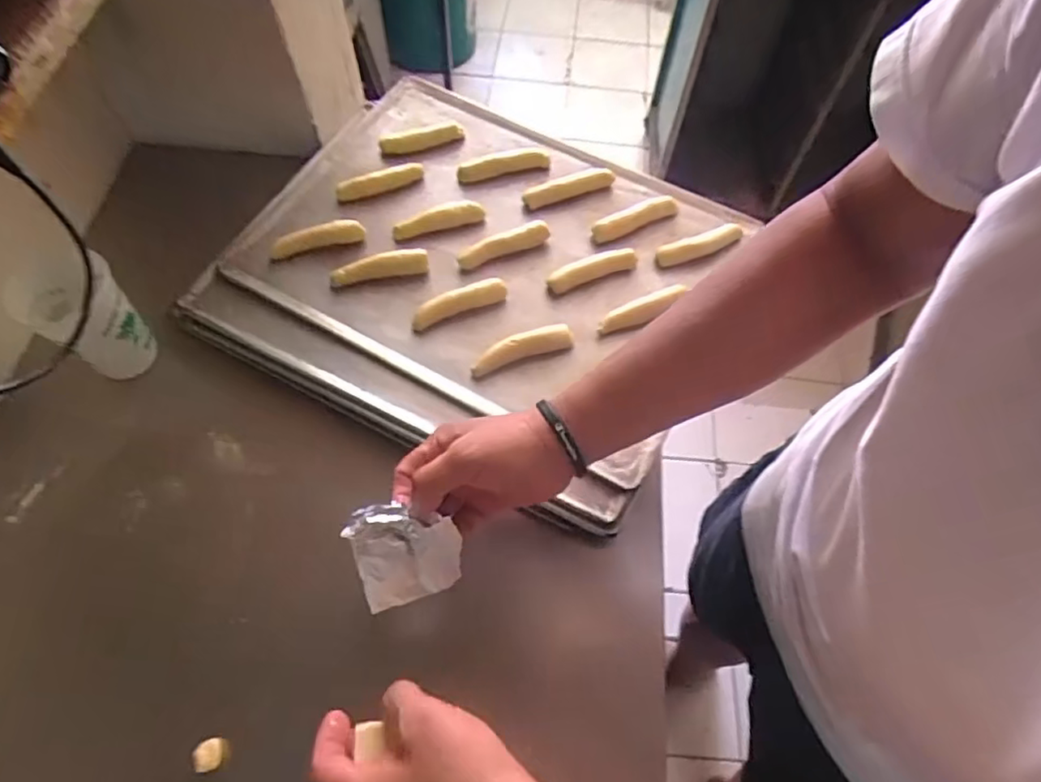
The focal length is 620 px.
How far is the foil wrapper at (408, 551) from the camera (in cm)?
42.6
